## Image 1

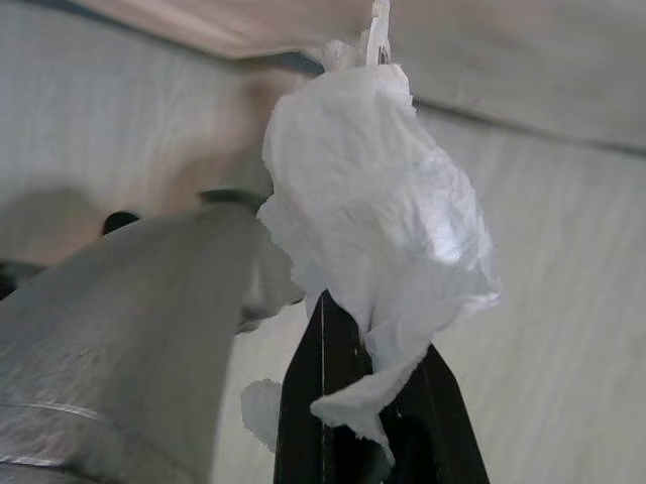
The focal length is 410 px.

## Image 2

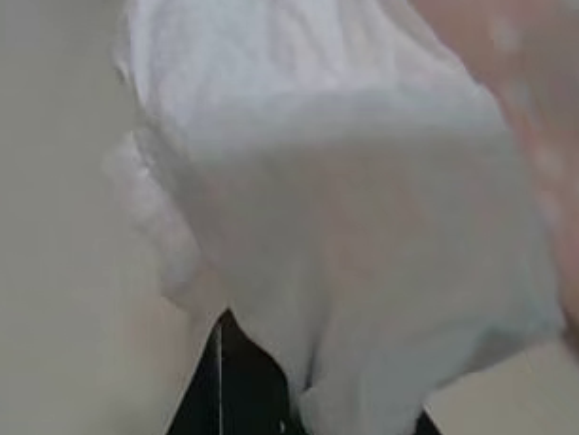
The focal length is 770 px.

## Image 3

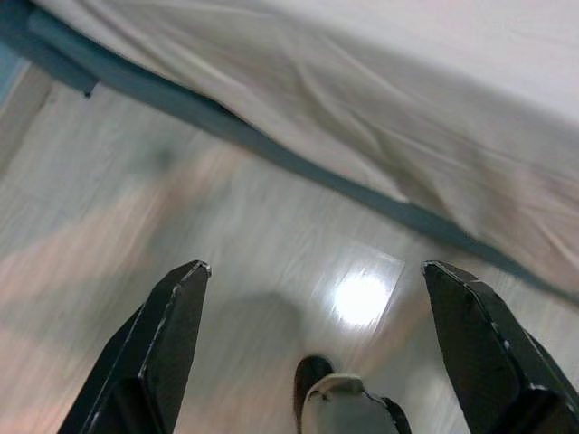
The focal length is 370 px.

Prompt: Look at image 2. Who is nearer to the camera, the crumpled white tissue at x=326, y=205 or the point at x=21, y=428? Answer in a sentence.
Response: Looking at the crumpled white tissue at x=326, y=205 and the point at x=21, y=428, the camera sits closer to the crumpled white tissue at x=326, y=205.

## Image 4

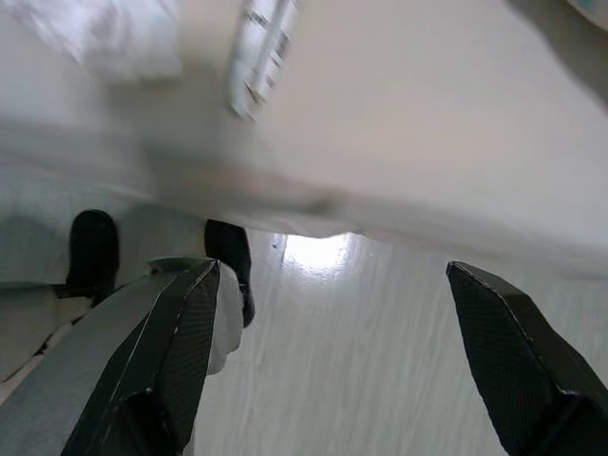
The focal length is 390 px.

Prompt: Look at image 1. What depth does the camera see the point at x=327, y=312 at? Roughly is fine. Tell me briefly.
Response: The camera depth at the point at x=327, y=312 is 8 cm.

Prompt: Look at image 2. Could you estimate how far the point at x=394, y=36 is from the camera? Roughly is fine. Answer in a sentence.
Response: In camera coordinates, the point at x=394, y=36 has a depth of 8 cm.

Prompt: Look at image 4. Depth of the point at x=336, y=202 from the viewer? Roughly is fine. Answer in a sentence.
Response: Looking through the camera, the point at x=336, y=202 is about 23 cm away.

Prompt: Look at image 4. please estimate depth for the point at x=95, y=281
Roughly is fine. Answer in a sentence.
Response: Relative to the camera, the point at x=95, y=281 sits at a depth of 59 cm.

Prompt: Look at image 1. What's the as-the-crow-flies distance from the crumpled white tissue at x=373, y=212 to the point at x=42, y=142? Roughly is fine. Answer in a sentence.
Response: The distance separating the crumpled white tissue at x=373, y=212 and the point at x=42, y=142 is roughly 68 cm.

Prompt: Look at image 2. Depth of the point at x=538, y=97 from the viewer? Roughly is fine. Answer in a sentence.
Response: By my estimate, the point at x=538, y=97 is 24 cm from the camera.

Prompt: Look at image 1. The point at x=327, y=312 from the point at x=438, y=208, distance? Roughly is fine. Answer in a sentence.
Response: The distance of the point at x=327, y=312 from the point at x=438, y=208 is about 3 cm.

